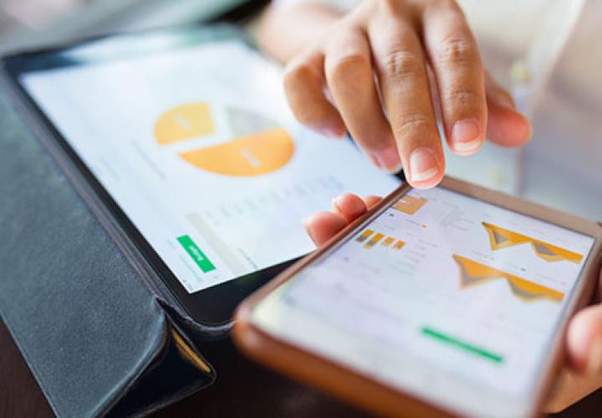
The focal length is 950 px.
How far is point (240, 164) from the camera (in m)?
0.385
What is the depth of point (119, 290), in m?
0.314
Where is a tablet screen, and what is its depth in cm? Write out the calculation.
Location: (204, 154)
Opposite edges: (27, 73), (385, 194)
Size in the image = √((385 − 27)² + (194 − 73)²) = 378 px
Actual size ≈ 15.5 cm
Distance from the camera = focal length × actual size ÷ size in the image = 950 × 15.5 ÷ 378 = 39.0 cm
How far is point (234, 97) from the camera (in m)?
0.434
